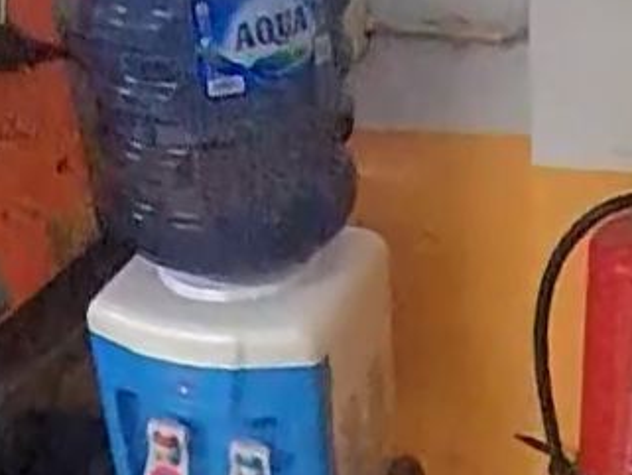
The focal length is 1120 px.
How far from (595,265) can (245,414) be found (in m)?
0.387

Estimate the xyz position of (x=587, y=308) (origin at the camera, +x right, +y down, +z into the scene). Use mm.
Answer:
(277, 72, 1167)

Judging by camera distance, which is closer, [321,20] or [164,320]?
[321,20]

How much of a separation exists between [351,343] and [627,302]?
1.162 feet

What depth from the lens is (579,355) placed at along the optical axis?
1.199m

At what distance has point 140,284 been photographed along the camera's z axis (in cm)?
122.3

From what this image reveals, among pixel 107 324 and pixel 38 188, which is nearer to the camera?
pixel 107 324

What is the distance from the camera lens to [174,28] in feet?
3.553

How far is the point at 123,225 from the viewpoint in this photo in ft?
4.359

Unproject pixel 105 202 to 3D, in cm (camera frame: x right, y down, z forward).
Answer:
(-24.9, -4.2, 131.1)

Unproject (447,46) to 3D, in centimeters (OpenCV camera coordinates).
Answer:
(16.1, -23.5, 139.1)

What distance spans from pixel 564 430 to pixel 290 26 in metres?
0.534

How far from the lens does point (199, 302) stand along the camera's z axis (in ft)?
3.927

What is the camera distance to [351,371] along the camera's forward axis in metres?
1.360

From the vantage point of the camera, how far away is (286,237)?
4.059 feet

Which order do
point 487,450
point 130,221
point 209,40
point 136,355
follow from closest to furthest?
point 209,40 < point 136,355 < point 130,221 < point 487,450

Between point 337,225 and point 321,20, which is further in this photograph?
point 337,225

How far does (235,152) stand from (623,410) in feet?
1.555

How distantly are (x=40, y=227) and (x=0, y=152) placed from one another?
0.104 metres

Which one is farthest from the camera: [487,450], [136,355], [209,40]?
[487,450]

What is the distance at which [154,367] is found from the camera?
3.965 ft

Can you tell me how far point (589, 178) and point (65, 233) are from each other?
62.3 centimetres

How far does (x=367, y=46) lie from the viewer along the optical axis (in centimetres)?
155.1
